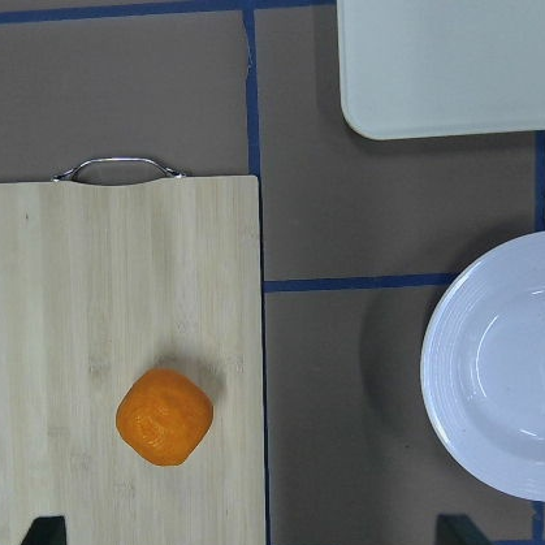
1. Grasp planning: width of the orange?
7 cm.
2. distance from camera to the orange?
46 cm.
